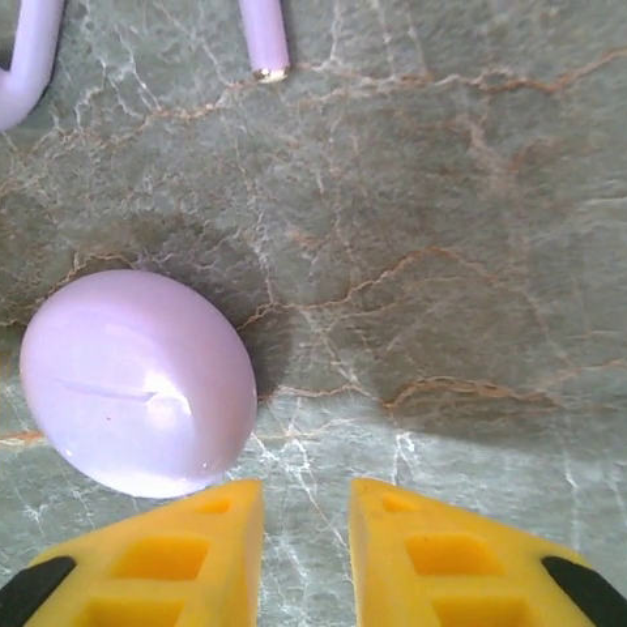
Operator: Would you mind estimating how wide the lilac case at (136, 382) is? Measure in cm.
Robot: 4.8 cm
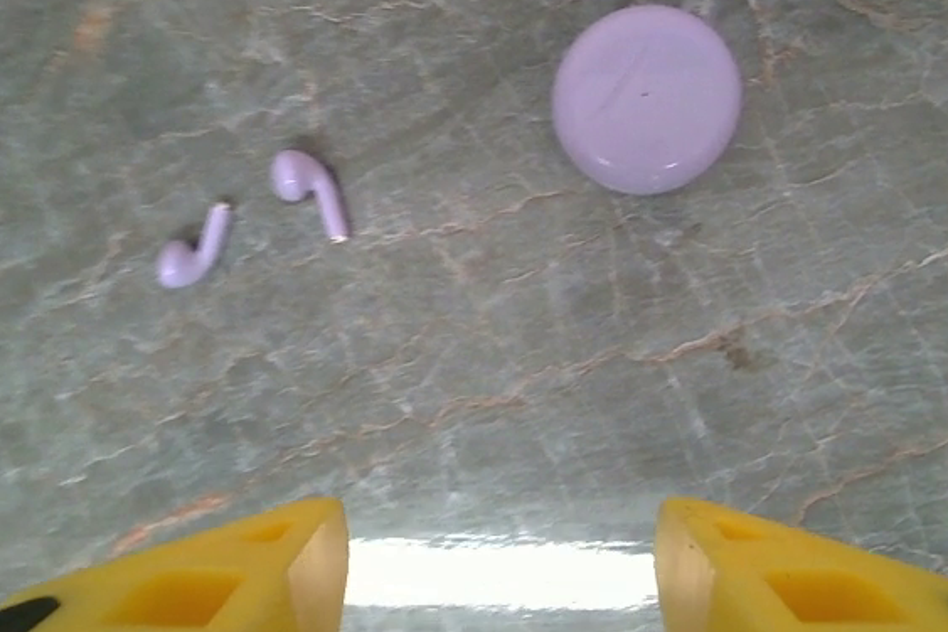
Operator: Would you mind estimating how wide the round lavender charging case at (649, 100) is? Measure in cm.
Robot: 4.8 cm
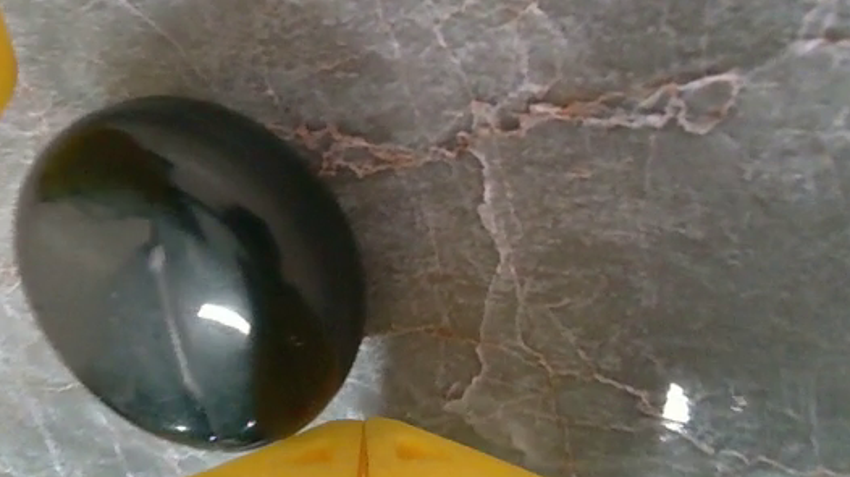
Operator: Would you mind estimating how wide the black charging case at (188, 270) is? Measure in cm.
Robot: 4.8 cm
